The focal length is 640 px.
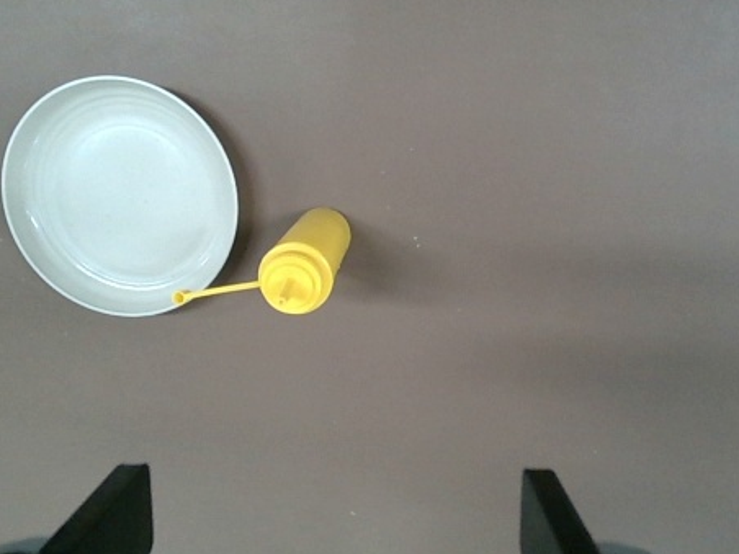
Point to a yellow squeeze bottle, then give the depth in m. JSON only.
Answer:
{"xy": [306, 262], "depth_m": 0.390}

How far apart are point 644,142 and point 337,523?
0.440 m

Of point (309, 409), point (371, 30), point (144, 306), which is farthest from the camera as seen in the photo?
point (309, 409)

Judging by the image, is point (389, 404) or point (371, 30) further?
point (389, 404)

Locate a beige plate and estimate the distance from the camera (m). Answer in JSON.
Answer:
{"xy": [120, 196], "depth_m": 0.536}

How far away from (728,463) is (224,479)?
1.518 ft

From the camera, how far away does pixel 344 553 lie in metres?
0.622

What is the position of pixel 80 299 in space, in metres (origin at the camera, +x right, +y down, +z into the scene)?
(-0.247, 0.019, 0.548)

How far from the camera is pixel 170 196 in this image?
1.748 ft

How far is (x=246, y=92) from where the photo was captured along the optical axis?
509mm

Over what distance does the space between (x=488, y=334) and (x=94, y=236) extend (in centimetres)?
35.0

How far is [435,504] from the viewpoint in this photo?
59.8 centimetres

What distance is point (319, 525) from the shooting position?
24.22 inches

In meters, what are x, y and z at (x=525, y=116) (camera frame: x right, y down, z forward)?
(0.125, -0.128, 0.497)

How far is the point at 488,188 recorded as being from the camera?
51.4cm

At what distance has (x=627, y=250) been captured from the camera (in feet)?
1.702

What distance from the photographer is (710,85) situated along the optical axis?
0.480 metres

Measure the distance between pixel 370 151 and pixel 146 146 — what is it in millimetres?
185
